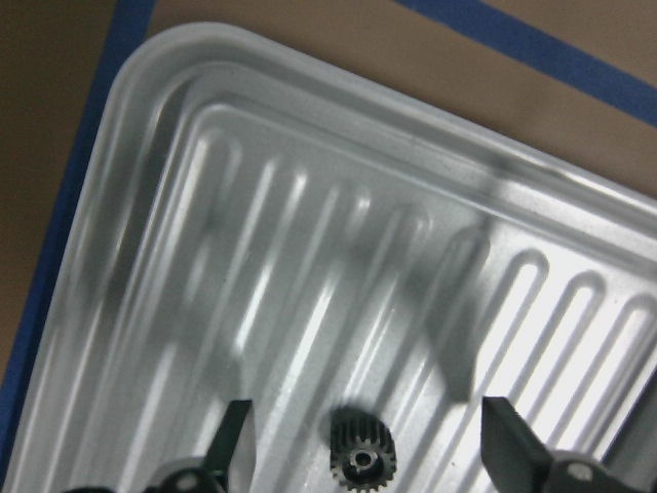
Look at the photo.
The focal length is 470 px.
what is distance of pixel 38,138 to the camera
(Unit: mm) Use a full sentence.
The camera depth at pixel 38,138 is 139 millimeters.
i need the depth for the tray near 154,92
(Unit: mm) Use a full sentence.
The tray near 154,92 has a depth from the camera of 131 millimeters.
Let me know the depth of pixel 606,204. (Unit: mm) Use a full sentence.
In this image, the depth of pixel 606,204 is roughly 140 millimeters.
